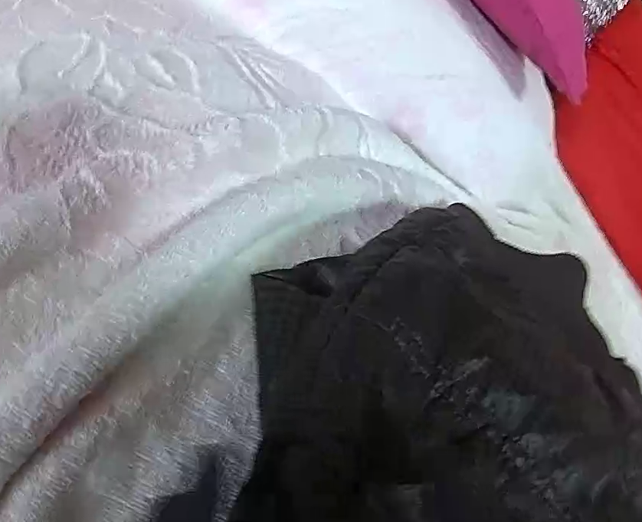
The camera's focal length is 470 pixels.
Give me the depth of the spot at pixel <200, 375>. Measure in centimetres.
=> approx. 16.6 cm
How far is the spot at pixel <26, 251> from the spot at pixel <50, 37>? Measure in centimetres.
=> approx. 13.7 cm
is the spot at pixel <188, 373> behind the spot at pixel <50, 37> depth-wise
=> no
